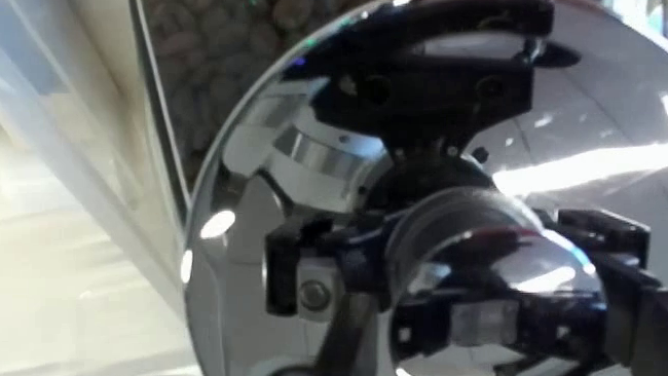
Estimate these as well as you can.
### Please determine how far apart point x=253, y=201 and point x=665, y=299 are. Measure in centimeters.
8.7 cm.

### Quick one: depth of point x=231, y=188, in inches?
6.5 in.

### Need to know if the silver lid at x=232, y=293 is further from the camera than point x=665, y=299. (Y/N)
Y.

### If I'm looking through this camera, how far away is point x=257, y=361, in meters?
0.173 m.

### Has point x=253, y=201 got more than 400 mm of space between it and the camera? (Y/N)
N.

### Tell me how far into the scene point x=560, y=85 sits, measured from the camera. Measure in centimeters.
15.9 cm.

